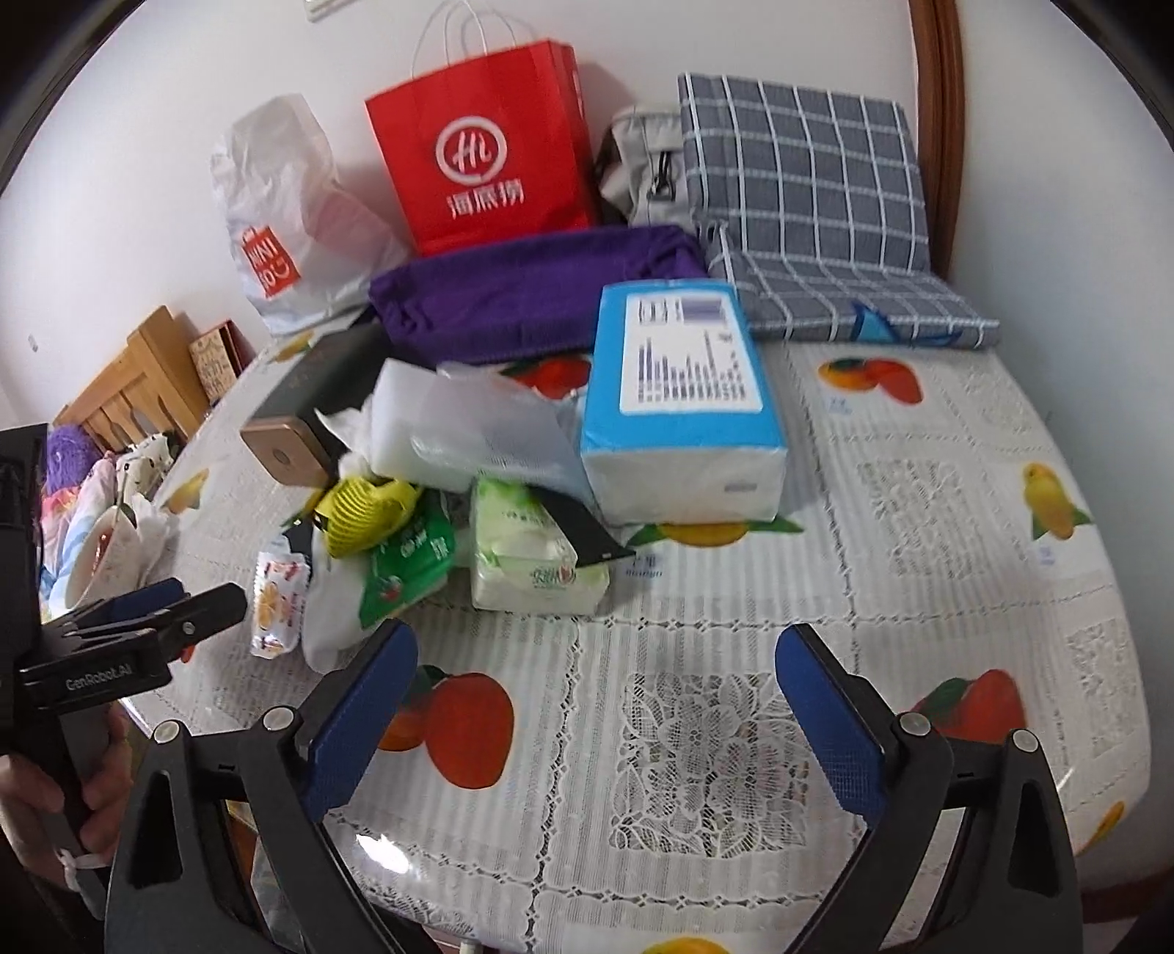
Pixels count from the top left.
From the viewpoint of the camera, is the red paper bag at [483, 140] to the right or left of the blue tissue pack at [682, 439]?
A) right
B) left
B
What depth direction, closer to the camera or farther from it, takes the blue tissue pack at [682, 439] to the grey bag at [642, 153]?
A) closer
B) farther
B
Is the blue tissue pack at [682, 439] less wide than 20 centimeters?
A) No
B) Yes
B
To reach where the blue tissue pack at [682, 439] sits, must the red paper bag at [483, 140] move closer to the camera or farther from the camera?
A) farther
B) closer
B
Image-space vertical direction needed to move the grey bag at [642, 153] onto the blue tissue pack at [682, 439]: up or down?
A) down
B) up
A
